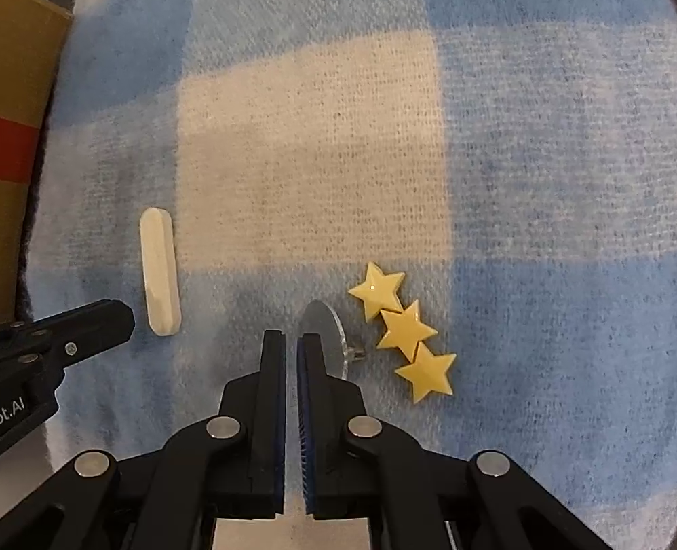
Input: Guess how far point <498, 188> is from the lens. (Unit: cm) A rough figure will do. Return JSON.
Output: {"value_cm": 15}
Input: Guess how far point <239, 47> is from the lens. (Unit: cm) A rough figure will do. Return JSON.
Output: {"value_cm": 18}
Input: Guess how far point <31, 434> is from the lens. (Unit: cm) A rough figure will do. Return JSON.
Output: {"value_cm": 24}
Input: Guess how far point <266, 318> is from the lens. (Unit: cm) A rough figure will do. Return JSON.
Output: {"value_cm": 18}
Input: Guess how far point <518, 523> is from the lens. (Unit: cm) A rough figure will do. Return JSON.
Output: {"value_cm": 6}
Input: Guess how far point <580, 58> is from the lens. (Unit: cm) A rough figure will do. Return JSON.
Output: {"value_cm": 14}
